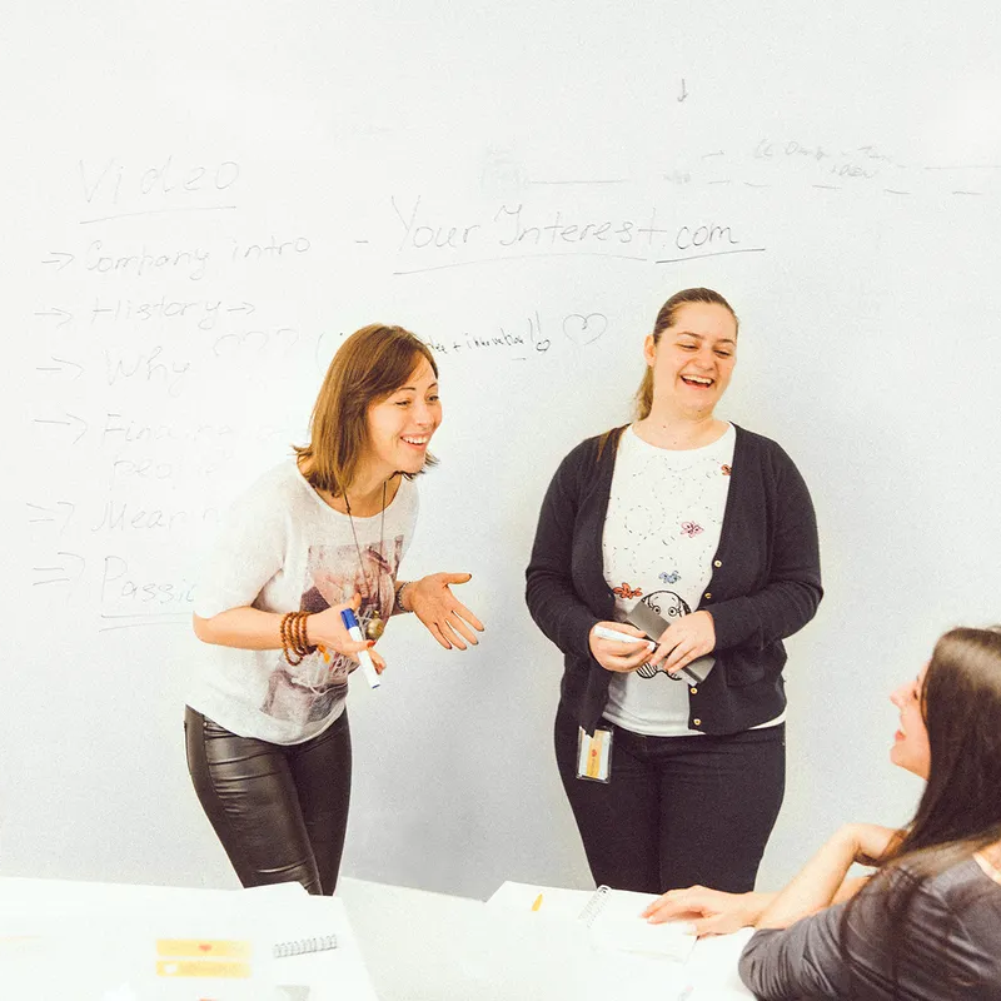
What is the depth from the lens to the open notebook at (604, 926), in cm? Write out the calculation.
Edge pixels: (487, 900), (696, 936)
Physical size parallel to the image plane ≈ 30.3 cm
Size in pixels = √((696 − 487)² + (936 − 900)²) = 212 px
Focal length ≈ 1060 px
Distance = focal length × physical size / size in pixels = 1060 × 30.3 / 212 = 151.5 cm
